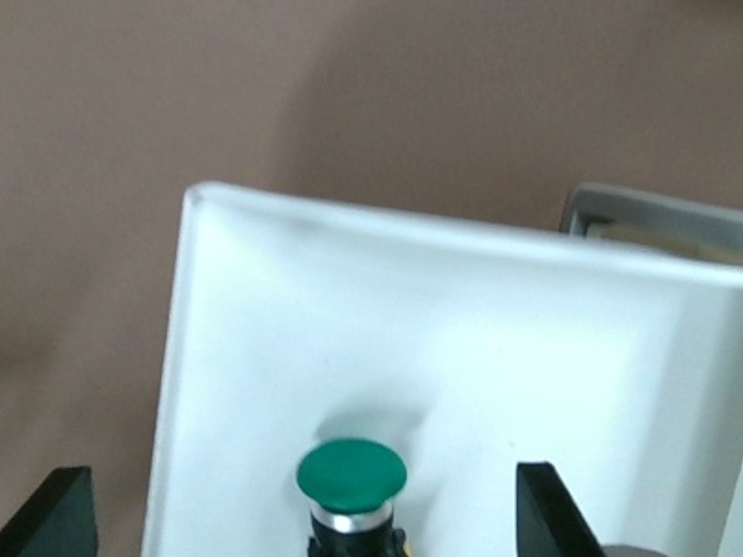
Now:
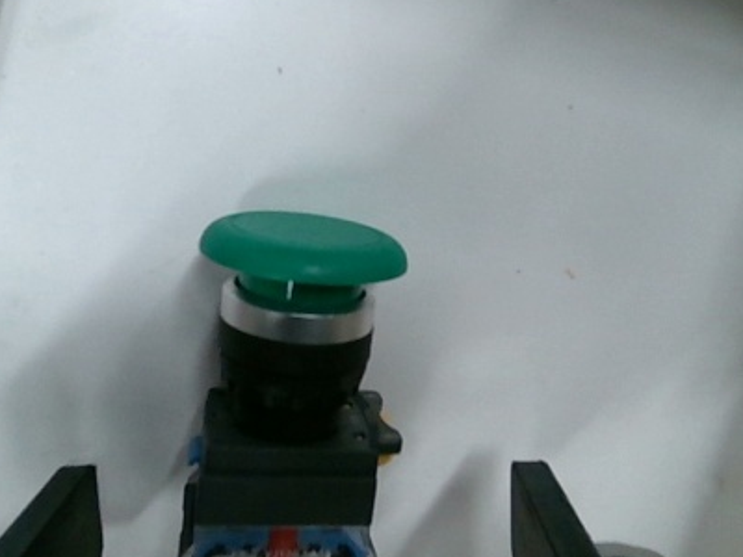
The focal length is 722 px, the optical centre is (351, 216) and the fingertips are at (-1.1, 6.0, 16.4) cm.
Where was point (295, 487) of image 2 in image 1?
out of view
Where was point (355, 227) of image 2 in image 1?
[379, 456]
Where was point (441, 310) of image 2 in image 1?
[436, 477]
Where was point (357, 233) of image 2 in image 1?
[378, 467]
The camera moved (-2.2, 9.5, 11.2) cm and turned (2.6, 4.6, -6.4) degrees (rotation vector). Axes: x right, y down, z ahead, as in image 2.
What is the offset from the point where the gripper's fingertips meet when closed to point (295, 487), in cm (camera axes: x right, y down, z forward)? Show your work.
Match in image 1: out of view, so can't triangulate
Depth by eye ≈ 13.2 cm
Right of the camera = (x - centre x) × depth / focal length = (295 - 351) × 13.2 / 722 = -1.0 cm
Down from the camera = (y - centre y) × depth / focal length = (487 - 216) × 13.2 / 722 = 5.0 cm
Offset = (right, down, depth) - fingertips = (-1.0, 5.0, 13.2) - (-1.1, 6.0, 16.4) = (0.1, -1.0, -3.2) cm
Is that point where the fingertips would close? maybe
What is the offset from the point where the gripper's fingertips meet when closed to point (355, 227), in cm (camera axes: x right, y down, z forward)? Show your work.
Match in image 1: (379, 456)
Lens distortion: small
With the camera's turn undone = (379, 456) rotated by (-2.6, -4.6, 6.4) degrees = (292, 492)
Disparity in y = 492 - 227 = 265 px
Pixels from centre = 492 - 216 = 276 px
Depth = (focal length × move down - pixels from centre × move ahead) / disparity = (722 × 9.5 - 276 × 11.2) / 265 = (6859 - 3091.2) / 265 = 3767.8 / 265 = 14.2 cm
Right of the camera = (x - centre x) × depth / focal length = (355 - 351) × 14.2 / 722 = 0.1 cm
Down from the camera = (y - centre y) × depth / focal length = (227 - 216) × 14.2 / 722 = 0.2 cm
Offset = (right, down, depth) - fingertips = (0.1, 0.2, 14.2) - (-1.1, 6.0, 16.4) = (1.2, -5.8, -2.2) cm
Is that point where the fingertips would close? no
